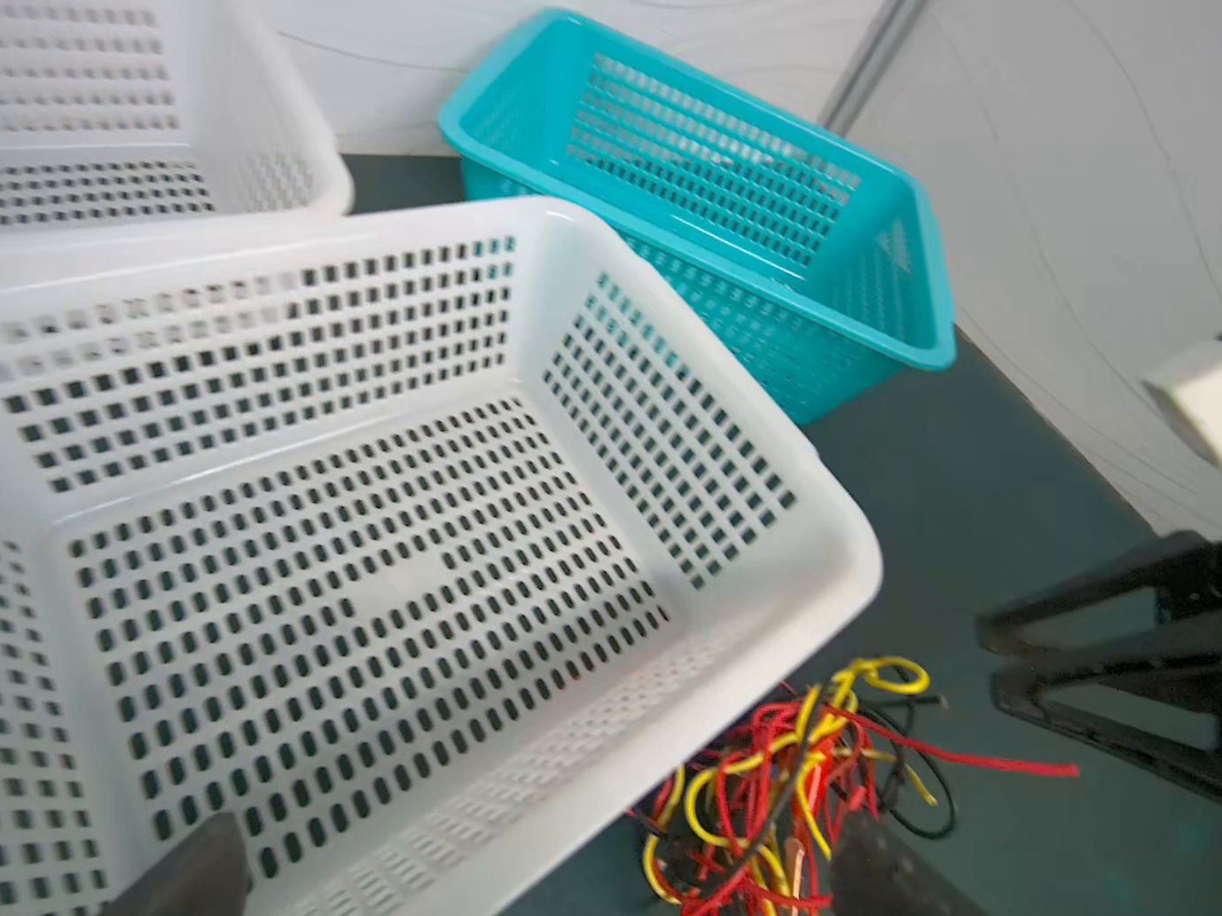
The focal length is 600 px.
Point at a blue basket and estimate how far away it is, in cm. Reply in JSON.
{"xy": [785, 227], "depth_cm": 55.4}
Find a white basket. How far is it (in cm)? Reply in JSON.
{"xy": [347, 534], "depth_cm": 31.1}
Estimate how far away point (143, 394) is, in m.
0.266
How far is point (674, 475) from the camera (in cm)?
33.8
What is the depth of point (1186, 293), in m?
0.508
